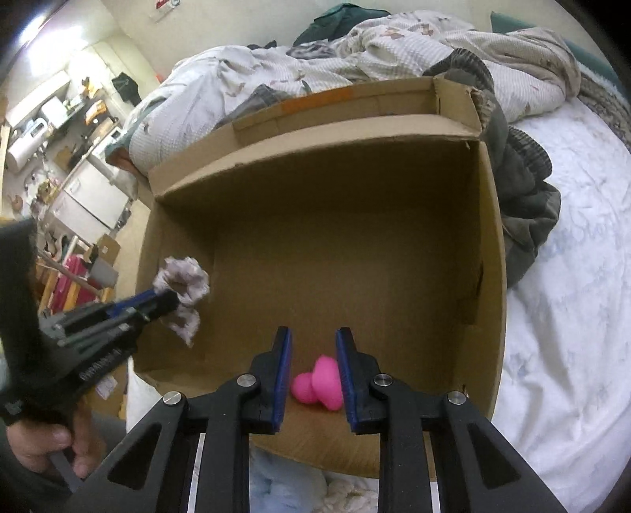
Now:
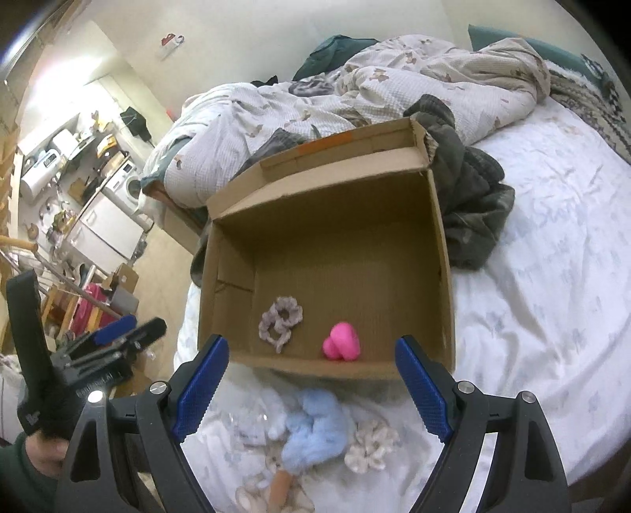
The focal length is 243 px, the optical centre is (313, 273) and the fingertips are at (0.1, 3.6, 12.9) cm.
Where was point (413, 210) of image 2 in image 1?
[437, 194]
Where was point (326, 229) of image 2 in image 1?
[307, 213]
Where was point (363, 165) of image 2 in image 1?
[365, 128]
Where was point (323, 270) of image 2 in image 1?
[301, 269]
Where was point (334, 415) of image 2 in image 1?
[297, 483]
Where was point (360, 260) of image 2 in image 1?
[353, 261]
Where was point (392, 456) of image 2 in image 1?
out of view
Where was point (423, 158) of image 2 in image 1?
[465, 125]
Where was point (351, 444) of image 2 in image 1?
[318, 509]
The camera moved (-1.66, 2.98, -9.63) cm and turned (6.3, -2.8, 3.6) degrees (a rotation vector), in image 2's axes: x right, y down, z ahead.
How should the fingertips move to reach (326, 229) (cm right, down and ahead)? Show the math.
In image 1: (307, 213)
Lens distortion: small
Without the rotation = (307, 213) rotated by (-6.3, 2.8, -3.6) degrees = (316, 241)
Disparity in y = 241 - 229 = 12 px
Pixels from centre = 241 - 273 = -32 px
Depth = (focal length * move down - pixels from centre * move ahead) / disparity = (243 * 2.98 - (-32) * (-9.63)) / 12 = (724.14 - 308.16) / 12 = 415.98 / 12 = 34.7 cm
Right of the camera = (x - centre x) * depth / focal length = (326 - 313) * 34.7 / 243 = 1.9 cm
Down from the camera = (y - centre y) * depth / focal length = (229 - 273) * 34.7 / 243 = -6.3 cm
From the fingertips = (right, down, depth) - fingertips = (1.9, -6.3, 34.7) - (0.1, 3.6, 12.9) = (1.8, -9.9, 21.8) cm
If I closed now, would that point be between the fingertips? no
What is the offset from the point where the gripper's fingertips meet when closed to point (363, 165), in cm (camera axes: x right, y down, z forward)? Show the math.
In image 1: (365, 128)
Lens distortion: too large to triangulate
Depth by eye ~ 27.4 cm
Right of the camera ~ 6.1 cm
Down from the camera ~ -13.3 cm
From the fingertips = (right, down, depth) - fingertips = (6.1, -13.3, 27.4) - (0.1, 3.6, 12.9) = (6.0, -16.9, 14.5) cm
If I closed now, would that point be between the fingertips? no
